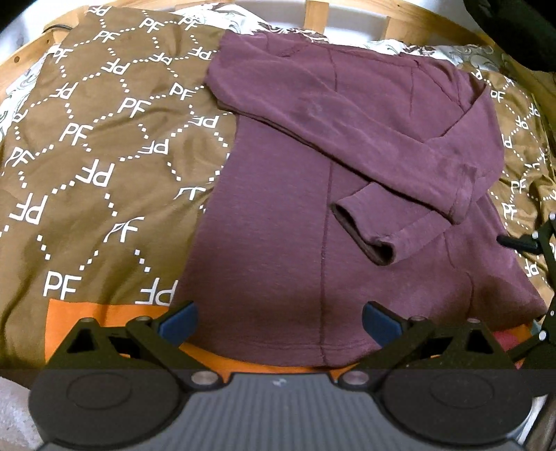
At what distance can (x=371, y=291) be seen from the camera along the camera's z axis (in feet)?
0.673

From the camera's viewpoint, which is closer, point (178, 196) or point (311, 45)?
point (178, 196)

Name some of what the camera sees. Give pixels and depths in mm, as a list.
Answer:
- brown PF-print bedspread (97,145): 194 mm

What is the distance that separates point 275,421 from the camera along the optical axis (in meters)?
0.045

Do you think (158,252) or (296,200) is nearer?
(158,252)

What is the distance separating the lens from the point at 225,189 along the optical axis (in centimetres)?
22.5

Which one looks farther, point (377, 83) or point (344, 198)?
point (377, 83)

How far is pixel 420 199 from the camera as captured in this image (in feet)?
0.820

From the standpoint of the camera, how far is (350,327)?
0.188 metres

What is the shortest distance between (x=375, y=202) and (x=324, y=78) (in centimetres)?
19.9

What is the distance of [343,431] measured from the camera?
0.134ft

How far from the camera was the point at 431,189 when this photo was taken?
256 mm

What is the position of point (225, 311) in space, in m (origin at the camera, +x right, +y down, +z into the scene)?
(-0.041, 0.051, 0.180)

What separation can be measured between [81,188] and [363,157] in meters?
0.286

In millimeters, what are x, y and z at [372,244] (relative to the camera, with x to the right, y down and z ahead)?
(82, 3, 225)

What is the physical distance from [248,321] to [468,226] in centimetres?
26.3

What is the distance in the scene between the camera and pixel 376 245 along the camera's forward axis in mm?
225

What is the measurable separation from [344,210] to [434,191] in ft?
0.390
